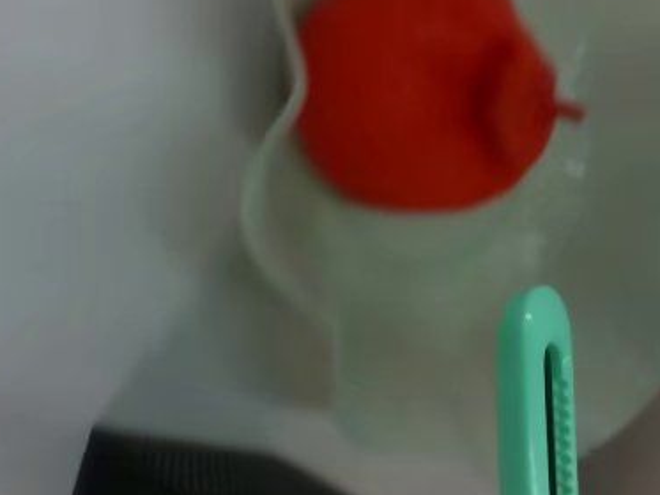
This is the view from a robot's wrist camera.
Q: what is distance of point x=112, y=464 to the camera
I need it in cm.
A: 30.5
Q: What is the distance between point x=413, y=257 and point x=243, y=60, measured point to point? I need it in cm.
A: 9.6
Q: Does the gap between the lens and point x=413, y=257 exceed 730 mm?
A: no
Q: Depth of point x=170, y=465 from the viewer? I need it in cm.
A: 29.5
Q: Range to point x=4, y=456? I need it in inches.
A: 12.1
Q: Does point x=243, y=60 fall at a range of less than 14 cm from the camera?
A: no
